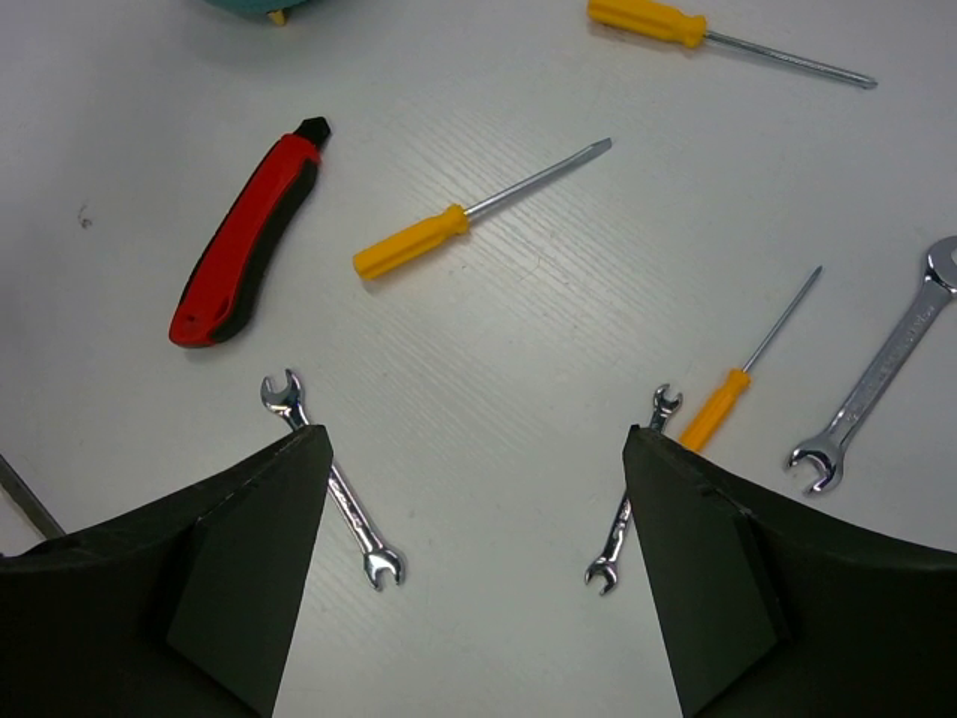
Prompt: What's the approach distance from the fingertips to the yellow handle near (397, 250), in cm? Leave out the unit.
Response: 17.3

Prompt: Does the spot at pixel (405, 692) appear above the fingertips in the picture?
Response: no

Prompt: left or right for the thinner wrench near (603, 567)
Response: right

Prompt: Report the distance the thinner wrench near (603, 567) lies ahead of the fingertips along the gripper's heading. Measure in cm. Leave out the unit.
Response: 2.9

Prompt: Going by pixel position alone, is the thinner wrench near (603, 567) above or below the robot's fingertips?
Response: below

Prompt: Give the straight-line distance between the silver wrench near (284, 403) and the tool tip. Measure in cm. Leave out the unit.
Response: 21.0

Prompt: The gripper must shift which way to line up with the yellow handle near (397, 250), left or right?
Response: left

